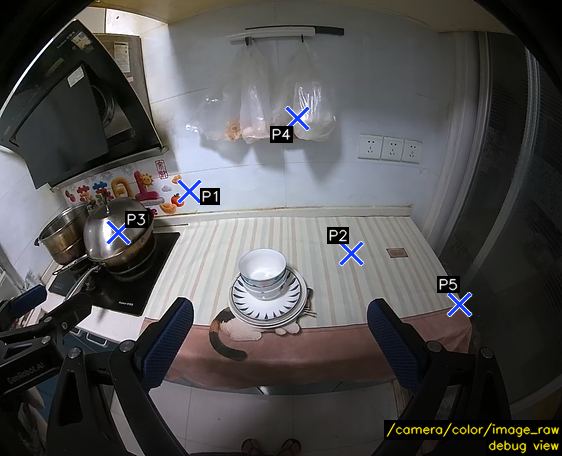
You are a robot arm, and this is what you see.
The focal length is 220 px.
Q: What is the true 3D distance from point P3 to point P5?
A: Roughly 41.3 inches.
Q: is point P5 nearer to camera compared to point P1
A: Yes.
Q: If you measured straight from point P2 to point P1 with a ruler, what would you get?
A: Best guess: 24.5 inches.
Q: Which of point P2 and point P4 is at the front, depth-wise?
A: The closer one is point P4.
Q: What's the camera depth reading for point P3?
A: I'd say 20.0 inches.
